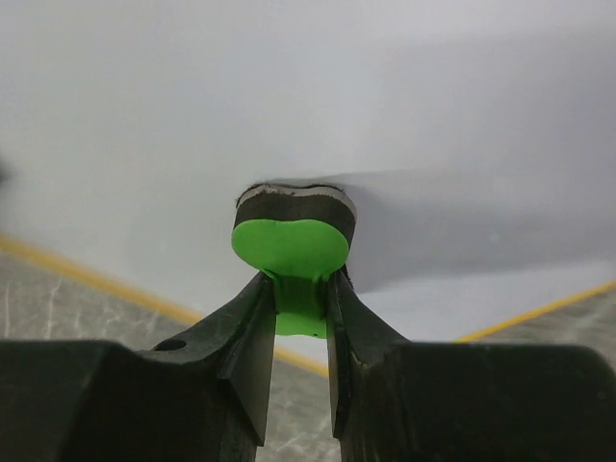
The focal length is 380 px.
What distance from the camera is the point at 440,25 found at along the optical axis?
0.089m

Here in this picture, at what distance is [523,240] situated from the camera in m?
0.151

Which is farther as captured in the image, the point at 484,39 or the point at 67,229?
the point at 67,229

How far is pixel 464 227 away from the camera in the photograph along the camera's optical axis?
14.2 centimetres

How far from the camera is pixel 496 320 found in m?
0.201

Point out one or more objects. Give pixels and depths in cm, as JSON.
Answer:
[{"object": "green eraser", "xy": [292, 247], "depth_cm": 11.3}]

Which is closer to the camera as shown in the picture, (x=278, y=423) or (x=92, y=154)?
(x=92, y=154)

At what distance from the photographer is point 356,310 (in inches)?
3.91

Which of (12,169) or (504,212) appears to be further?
(504,212)

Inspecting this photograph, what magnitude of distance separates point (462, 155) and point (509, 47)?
3.3 cm

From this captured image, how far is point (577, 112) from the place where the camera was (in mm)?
109

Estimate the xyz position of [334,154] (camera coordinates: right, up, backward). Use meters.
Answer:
(0.006, 0.022, -0.113)

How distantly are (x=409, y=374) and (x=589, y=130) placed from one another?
0.117m

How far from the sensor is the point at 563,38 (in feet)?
0.308

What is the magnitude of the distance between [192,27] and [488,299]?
0.169 m

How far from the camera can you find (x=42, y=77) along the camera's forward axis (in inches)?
3.83

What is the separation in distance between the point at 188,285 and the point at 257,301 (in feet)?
0.209

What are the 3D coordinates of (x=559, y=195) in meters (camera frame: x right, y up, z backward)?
(0.087, 0.012, -0.134)
